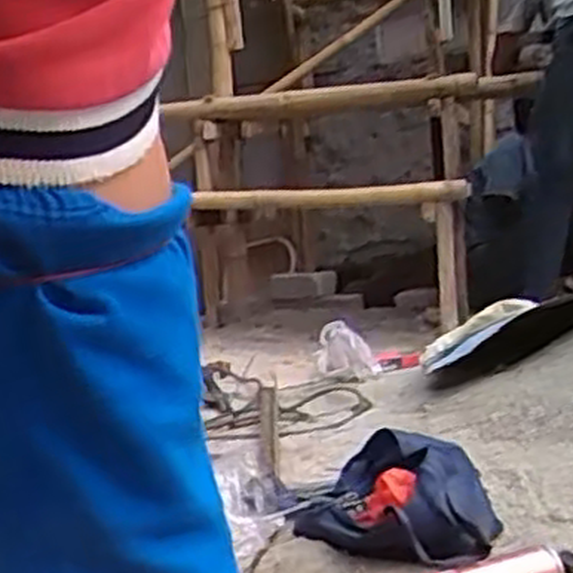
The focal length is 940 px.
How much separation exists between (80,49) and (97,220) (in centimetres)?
3.7

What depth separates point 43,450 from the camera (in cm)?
21.8

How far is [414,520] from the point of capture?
124.0cm

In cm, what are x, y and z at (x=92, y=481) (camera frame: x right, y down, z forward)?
(-4.6, 4.6, 21.9)

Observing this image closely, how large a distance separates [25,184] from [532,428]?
1705 millimetres

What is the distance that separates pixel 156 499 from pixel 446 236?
276.6 cm

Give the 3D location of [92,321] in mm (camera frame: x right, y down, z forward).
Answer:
(-44, 8, 213)

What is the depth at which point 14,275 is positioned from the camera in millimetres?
205

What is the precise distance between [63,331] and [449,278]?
2759 millimetres

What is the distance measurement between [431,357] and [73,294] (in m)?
2.045

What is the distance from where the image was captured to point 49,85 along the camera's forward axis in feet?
0.675

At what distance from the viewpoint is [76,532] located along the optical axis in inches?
8.75

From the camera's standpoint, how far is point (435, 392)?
7.061 feet

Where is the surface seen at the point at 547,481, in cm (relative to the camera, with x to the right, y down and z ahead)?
(42.8, 32.2, 156.3)

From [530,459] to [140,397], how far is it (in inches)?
61.08

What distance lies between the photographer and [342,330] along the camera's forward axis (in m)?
2.393

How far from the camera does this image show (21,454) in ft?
0.721

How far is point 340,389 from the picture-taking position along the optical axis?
227.2 centimetres
